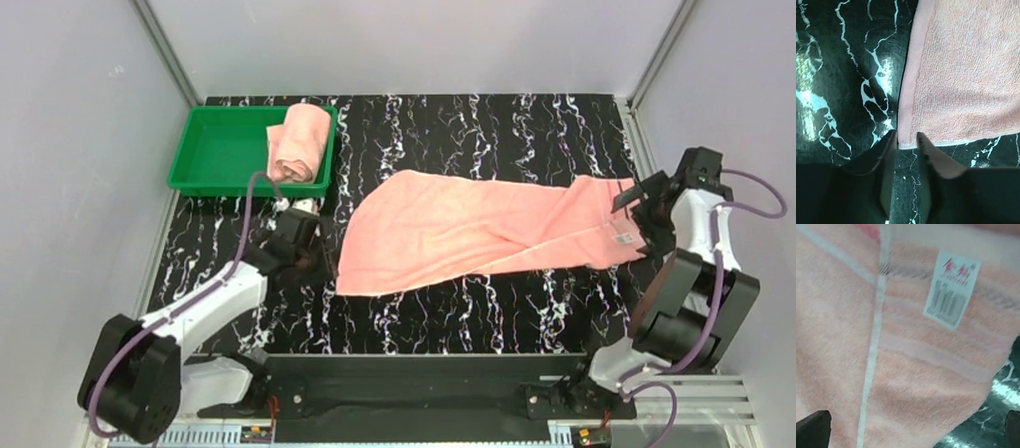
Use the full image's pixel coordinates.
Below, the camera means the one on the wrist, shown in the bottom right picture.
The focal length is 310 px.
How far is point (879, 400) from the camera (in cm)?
26.3
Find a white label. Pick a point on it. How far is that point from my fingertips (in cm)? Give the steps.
Where the fingertips would meet: at (916, 419), depth ≈ 14.9 cm
White label: at (952, 293), depth ≈ 19.5 cm
Ahead = object depth - fingertip depth = 19.5 - 14.9 = 4.6 cm
Right of the fingertips ≈ 2.2 cm
Down from the fingertips ≈ -7.3 cm
Total distance = sqrt(ahead^2 + right^2 + down^2) = sqrt(4.6^2 + 2.2^2 + (-7.3)^2) = 8.9 cm
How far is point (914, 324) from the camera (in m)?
0.222
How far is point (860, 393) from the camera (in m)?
0.276
